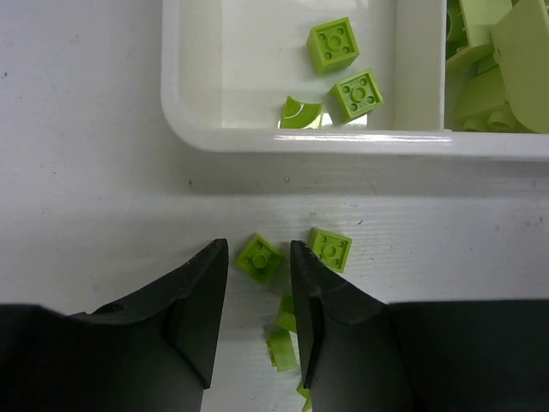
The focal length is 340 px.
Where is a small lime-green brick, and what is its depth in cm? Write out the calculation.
Location: (279, 341)
Edge pixels: (276, 331), (286, 370)
Span in pixels = √((286 − 276)² + (370 − 331)²) = 40 px
Actual span ≈ 1.8 cm
Distance = focal length × actual span / span in pixels = 340 × 1.8 / 40 = 15.3 cm
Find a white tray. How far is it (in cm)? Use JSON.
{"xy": [235, 57], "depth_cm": 14.7}
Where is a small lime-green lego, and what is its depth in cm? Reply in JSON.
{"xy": [332, 46], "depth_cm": 13.7}
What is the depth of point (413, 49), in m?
0.136
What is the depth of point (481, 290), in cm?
16.6
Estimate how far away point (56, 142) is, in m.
0.147
